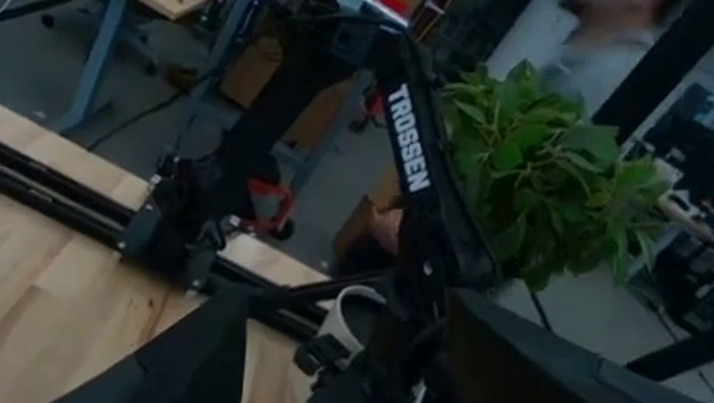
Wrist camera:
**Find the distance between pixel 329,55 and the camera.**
52.8cm

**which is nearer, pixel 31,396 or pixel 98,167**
Pixel 31,396

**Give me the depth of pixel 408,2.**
294.1cm

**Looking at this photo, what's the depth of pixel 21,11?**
296.8cm

